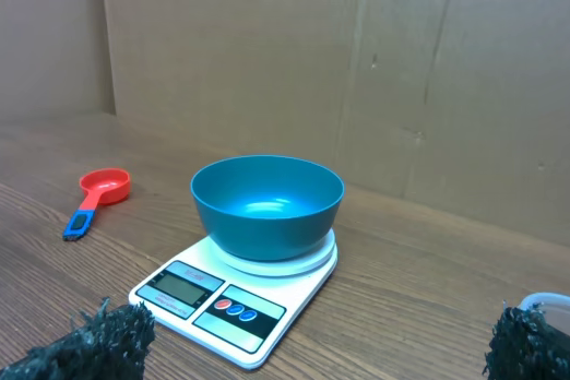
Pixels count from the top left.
Would moving the gripper left take it away from the white scale at (x=230, y=300)? no
gripper left or right of the blue bowl at (x=269, y=197)? right
Which way, up or down in the image, would the blue bowl at (x=269, y=197) have to slide to end up at the white scale at (x=230, y=300)? down
